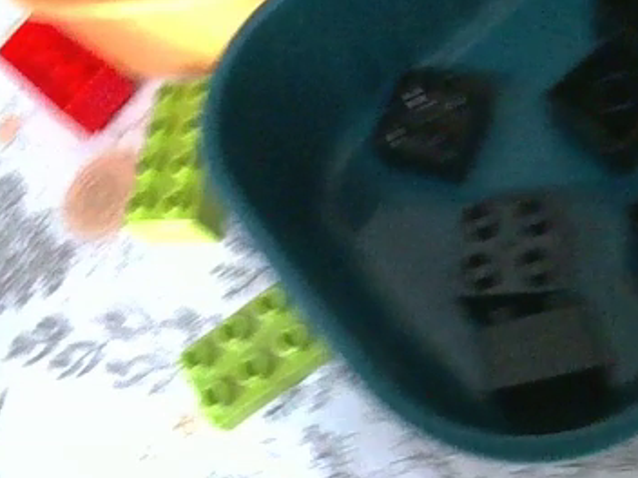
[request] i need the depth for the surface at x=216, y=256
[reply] The camera is 273 mm from the surface at x=216, y=256.
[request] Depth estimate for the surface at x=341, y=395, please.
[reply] Around 233 mm.
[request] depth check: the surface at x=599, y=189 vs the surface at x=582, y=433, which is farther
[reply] It would be the surface at x=599, y=189.
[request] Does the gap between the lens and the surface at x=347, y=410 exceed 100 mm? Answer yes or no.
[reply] Yes.
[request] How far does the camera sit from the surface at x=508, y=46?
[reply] 255 mm or so.
